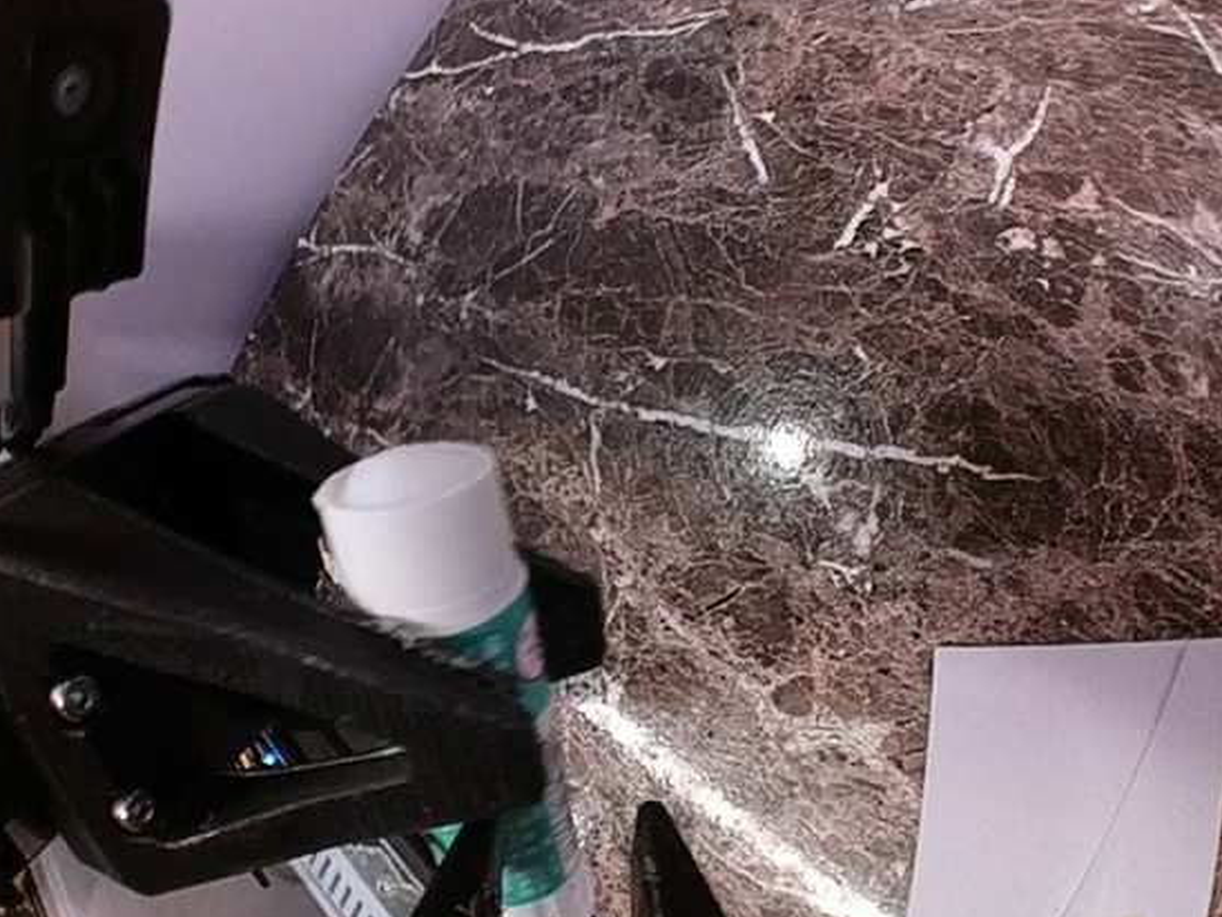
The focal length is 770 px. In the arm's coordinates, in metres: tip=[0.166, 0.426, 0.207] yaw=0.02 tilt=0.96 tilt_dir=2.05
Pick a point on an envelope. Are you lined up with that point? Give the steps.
Envelope: pixel (1075, 802)
Spot straight below the gripper: (860, 757)
Gap right in the image ~ 0.078 m
Gap up in the image ~ -0.025 m
Image right, in the arm's axes = (cos(yaw), sin(yaw)) = (cos(0.02), sin(0.02)) = (1.000, 0.020)
Image up, in the arm's axes = (-sin(yaw), cos(yaw)) = (-0.020, 1.000)
Move = gap right * image right + gap up * image up = 0.078 * (1.000, 0.020) + (-0.025) * (-0.020, 1.000) = (0.079, -0.023) m
New position = tip + move = (0.166, 0.426) + (0.079, -0.023) = (0.245, 0.403) m
Length of the move = sqrt(0.079**2 + (-0.023)**2) = 0.082 m
Lined up (within 0.02 m)? 0.082 >= 0.02, so no
